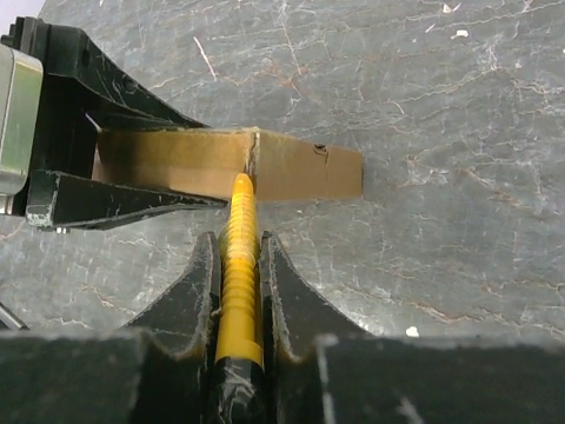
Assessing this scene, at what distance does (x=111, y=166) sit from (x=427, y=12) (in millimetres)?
250

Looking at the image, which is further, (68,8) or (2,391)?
(68,8)

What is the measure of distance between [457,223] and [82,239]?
0.34 metres

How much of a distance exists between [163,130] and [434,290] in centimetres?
18.3

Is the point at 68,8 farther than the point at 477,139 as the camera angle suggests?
Yes

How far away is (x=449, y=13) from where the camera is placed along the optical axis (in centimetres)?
32.8

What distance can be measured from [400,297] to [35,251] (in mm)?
385

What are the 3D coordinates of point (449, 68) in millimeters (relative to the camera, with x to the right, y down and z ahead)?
(113, -97, 316)

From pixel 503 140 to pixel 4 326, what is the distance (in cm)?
48.1

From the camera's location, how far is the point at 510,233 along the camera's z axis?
0.27 m

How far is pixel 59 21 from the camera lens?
1.962 ft

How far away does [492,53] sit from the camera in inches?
12.01

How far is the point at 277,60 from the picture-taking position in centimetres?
39.1

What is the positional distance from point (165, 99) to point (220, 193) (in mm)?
264

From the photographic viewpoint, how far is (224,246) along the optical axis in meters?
0.13

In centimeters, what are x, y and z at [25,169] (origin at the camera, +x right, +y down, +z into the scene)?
(-7.5, -1.2, 12.8)

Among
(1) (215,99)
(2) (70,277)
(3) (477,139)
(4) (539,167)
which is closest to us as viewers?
(4) (539,167)

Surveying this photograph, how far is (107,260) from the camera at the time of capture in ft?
1.38

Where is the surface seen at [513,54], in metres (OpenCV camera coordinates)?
(0.148, -0.101, 0.299)

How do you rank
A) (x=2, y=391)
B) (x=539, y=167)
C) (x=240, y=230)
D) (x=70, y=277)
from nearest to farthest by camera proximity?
(x=2, y=391)
(x=240, y=230)
(x=539, y=167)
(x=70, y=277)

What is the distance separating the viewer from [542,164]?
0.900 ft

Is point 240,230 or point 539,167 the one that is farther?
point 539,167

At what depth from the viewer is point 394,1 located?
13.84 inches
